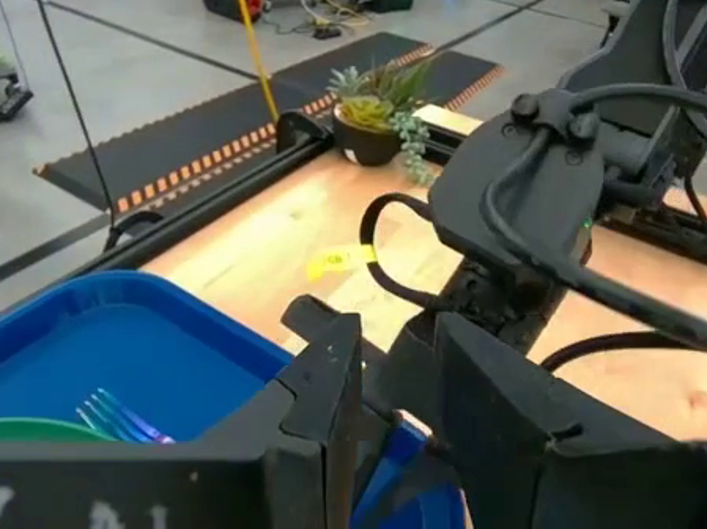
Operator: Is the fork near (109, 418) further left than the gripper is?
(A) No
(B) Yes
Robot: B
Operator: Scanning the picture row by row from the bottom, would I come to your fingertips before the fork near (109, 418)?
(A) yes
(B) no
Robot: B
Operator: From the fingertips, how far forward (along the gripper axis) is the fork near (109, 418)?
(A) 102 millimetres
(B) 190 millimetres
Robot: B
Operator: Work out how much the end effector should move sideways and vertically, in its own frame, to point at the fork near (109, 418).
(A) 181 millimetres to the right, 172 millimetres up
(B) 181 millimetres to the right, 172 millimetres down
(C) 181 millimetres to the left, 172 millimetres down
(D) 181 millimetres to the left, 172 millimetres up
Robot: C
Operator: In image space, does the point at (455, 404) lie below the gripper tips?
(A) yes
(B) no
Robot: A
